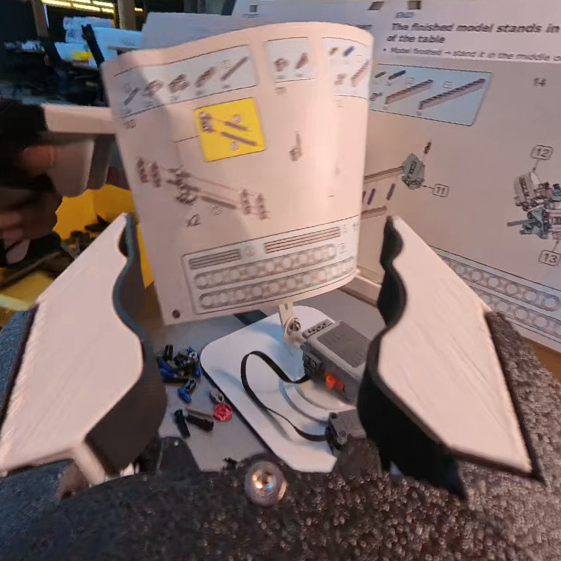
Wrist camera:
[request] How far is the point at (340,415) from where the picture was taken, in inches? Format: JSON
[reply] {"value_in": 11.8}
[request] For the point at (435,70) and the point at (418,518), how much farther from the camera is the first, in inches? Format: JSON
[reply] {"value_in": 5.6}
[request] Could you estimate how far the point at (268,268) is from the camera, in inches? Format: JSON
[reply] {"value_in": 6.6}
